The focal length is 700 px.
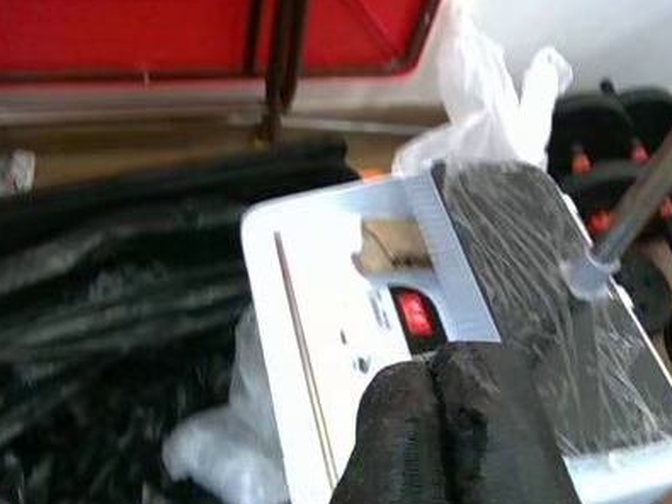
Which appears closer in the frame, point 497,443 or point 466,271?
point 497,443

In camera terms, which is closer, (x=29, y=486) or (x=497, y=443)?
(x=497, y=443)

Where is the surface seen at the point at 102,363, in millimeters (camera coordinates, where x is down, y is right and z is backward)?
(100, -206, -634)

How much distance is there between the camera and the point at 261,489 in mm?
642

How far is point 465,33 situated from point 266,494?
0.707 metres

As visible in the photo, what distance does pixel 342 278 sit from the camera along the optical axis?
0.532m

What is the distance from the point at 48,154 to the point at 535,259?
82.3cm

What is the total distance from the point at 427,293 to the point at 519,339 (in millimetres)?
114

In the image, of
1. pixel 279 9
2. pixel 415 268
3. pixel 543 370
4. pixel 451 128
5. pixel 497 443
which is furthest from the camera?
pixel 451 128

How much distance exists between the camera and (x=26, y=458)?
0.636 meters

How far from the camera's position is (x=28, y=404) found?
1.988ft

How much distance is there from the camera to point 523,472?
2.56 inches

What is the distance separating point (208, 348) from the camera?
29.42 inches

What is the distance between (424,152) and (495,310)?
62.2 cm

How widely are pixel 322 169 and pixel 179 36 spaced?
28.5 centimetres

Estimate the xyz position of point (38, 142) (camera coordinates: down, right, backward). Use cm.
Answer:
(-15.8, -42.7, -104.1)

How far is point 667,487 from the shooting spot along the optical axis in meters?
0.398

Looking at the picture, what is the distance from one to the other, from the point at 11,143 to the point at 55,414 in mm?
512

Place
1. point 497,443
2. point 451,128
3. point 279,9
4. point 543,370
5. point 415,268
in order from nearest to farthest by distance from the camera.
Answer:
1. point 497,443
2. point 543,370
3. point 415,268
4. point 279,9
5. point 451,128

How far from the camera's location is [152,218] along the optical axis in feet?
2.184

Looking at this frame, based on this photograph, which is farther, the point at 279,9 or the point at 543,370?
the point at 279,9

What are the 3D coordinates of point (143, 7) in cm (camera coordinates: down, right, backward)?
(-28.6, -22.4, -83.8)

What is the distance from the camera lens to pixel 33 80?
86.4 centimetres
